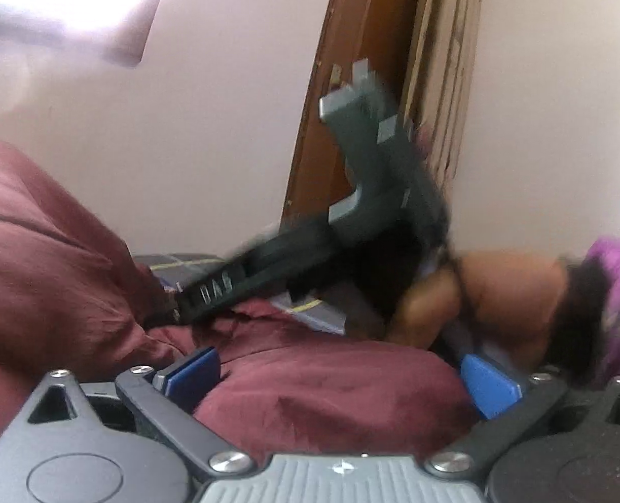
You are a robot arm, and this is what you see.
Prompt: How much farther off is the spot at (87, 116) than the spot at (139, 453)?
Response: ~45.5 cm

Prompt: Quick sanity check: the spot at (568, 220) more than 200 cm out from the camera?
Response: no

Prompt: Identify whichever of the spot at (460, 228) and the spot at (344, 484) lies farther from the camera.
Response: the spot at (460, 228)

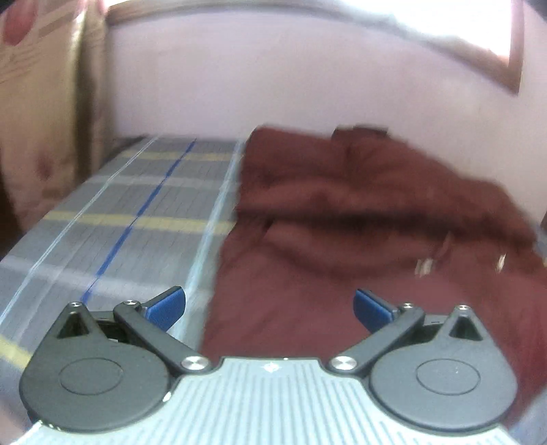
Prompt: How much farther off is the spot at (431, 114) than the spot at (405, 31)?
Response: ~10.2 cm

Prompt: Quick sanity check: the spot at (387, 244) more than 50 cm out from the camera?
Response: no

Prompt: Identify whichever of the spot at (249, 339) and the spot at (246, 396) lies farther from the camera.
Response: the spot at (249, 339)

